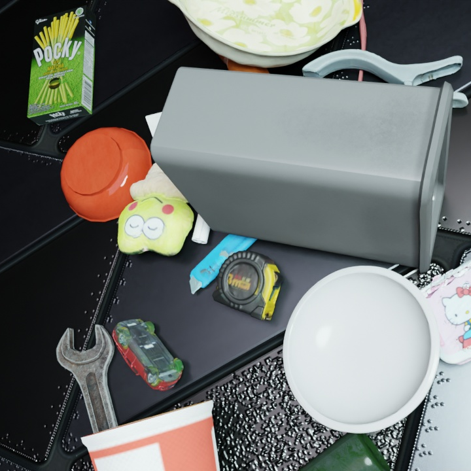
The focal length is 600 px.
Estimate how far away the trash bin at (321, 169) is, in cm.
53.2
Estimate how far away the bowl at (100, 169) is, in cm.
71.8
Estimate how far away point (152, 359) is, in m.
0.611
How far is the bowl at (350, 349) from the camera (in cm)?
55.0
